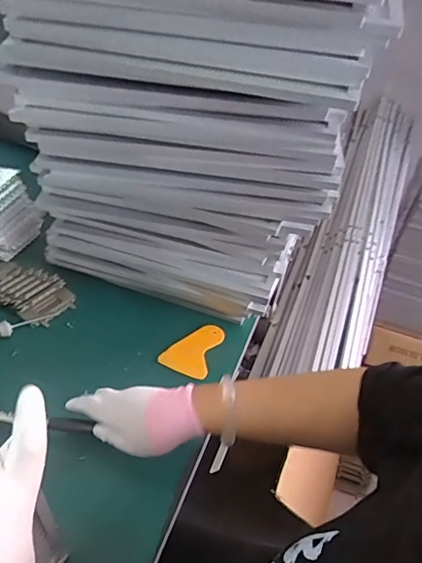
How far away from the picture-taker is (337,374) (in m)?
0.527

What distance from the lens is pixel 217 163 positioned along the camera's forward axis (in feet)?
1.885

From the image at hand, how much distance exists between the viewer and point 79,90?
1.780 feet

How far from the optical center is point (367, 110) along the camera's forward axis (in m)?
1.493

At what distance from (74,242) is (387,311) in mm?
1252

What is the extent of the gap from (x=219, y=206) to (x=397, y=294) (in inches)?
48.04

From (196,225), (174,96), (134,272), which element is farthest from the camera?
(134,272)

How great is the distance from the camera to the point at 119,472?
54.0 cm

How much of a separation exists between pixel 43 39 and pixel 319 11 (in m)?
0.254

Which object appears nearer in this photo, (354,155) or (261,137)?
(261,137)

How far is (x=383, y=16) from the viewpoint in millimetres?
468

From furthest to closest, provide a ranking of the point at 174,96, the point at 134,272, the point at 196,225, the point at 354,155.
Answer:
the point at 354,155 → the point at 134,272 → the point at 196,225 → the point at 174,96

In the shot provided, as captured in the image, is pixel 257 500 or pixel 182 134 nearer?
pixel 182 134

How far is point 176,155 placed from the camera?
571 millimetres

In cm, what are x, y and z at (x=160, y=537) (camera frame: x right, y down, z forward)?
(-5.5, 28.1, 49.8)

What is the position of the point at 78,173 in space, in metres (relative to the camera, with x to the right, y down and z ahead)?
(-0.159, -0.123, 0.605)

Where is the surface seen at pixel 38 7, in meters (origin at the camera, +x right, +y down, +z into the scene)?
(-0.163, -0.247, 0.501)

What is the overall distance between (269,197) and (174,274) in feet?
0.597

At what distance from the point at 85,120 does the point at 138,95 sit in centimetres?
6.5

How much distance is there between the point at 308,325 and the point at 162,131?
0.602 metres

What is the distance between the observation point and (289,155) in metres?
0.554

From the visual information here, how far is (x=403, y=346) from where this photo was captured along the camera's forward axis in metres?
1.218

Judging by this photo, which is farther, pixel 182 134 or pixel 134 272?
pixel 134 272
